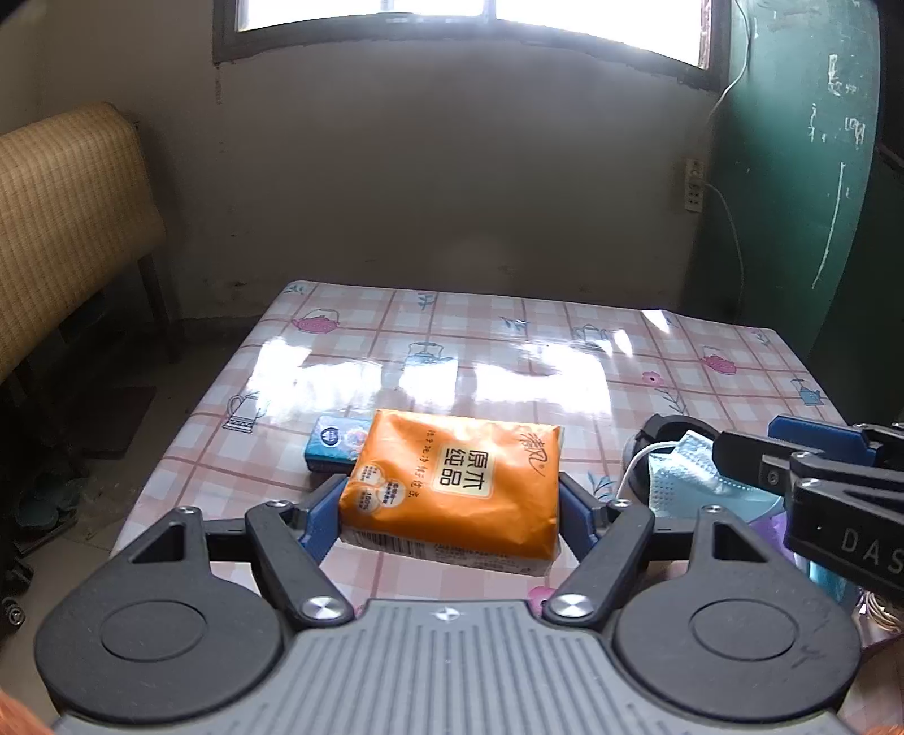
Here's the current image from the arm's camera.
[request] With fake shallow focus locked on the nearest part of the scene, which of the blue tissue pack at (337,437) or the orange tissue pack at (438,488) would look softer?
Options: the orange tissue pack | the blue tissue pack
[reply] the blue tissue pack
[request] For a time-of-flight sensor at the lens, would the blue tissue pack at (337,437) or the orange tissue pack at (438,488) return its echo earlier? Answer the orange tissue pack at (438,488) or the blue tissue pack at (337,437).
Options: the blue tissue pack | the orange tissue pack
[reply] the orange tissue pack
